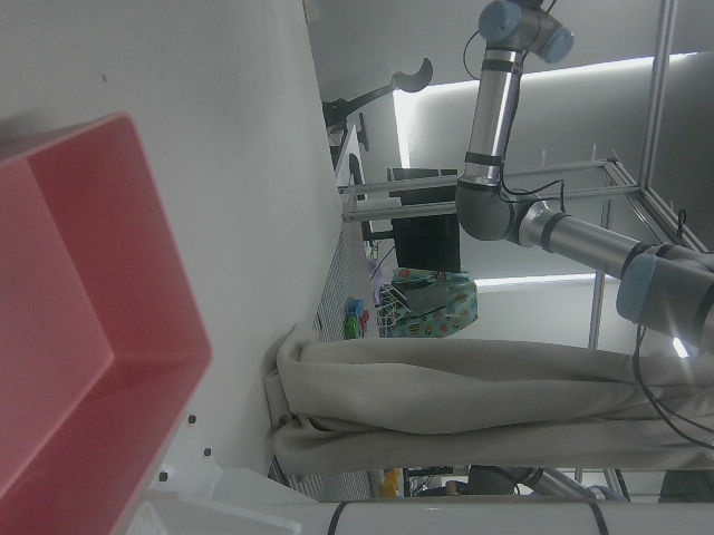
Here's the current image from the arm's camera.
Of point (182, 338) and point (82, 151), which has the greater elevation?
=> point (182, 338)
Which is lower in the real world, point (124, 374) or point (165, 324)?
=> point (124, 374)
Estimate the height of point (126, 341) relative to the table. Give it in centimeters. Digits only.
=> 2.1
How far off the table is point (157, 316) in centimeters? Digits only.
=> 6.2
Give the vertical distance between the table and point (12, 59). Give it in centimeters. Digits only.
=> 0.0
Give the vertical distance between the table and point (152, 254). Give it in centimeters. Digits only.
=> 7.9
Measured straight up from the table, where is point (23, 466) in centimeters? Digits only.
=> 0.0
